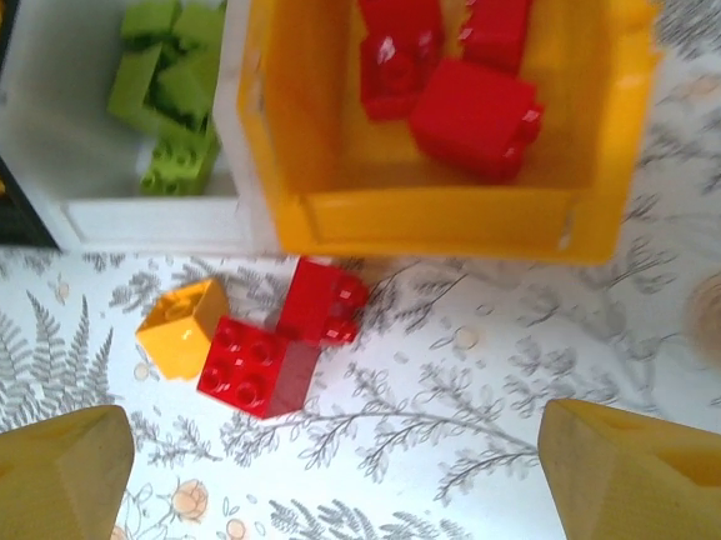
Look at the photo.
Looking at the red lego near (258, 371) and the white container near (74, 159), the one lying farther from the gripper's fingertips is the white container.
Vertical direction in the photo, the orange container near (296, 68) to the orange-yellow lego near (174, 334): down.
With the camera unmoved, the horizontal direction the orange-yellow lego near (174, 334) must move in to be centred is right.
